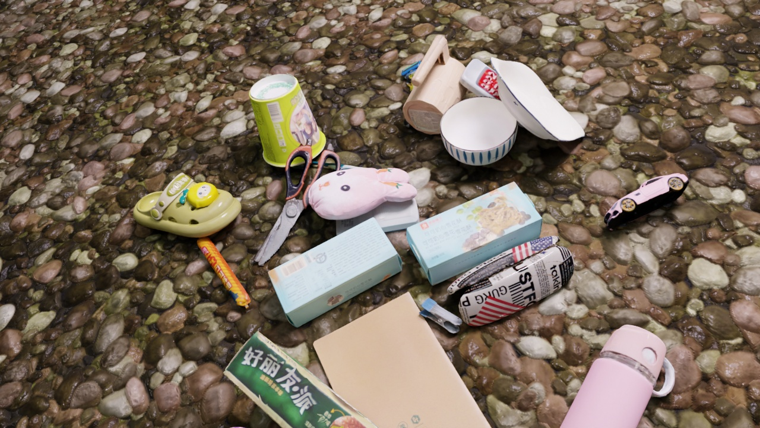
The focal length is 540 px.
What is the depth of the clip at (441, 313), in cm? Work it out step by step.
Opposite edges: (421, 304), (459, 327)
True size ≈ 5.7 cm
Apparent size = sqrt((459 - 421)^2 + (327 - 304)^2) = 44 px
Distance from the camera = focal length * true size / apparent size = 540 * 5.7 / 44 = 70.0 cm
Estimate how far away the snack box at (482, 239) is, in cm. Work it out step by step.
Opposite edges: (416, 259), (534, 206)
True size ≈ 17.9 cm
Apparent size = sqrt((534 - 416)^2 + (259 - 206)^2) = 129 px
Distance from the camera = focal length * true size / apparent size = 540 * 17.9 / 129 = 74.9 cm
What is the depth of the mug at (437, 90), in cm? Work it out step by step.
Opposite edges: (455, 58), (414, 128)
True size ≈ 13.3 cm
Apparent size = sqrt((455 - 414)^2 + (128 - 58)^2) = 81 px
Distance from the camera = focal length * true size / apparent size = 540 * 13.3 / 81 = 88.7 cm
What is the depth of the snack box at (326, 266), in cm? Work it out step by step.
Opposite edges: (279, 301), (390, 241)
True size ≈ 17.6 cm
Apparent size = sqrt((390 - 279)^2 + (301 - 241)^2) = 126 px
Distance from the camera = focal length * true size / apparent size = 540 * 17.6 / 126 = 75.4 cm
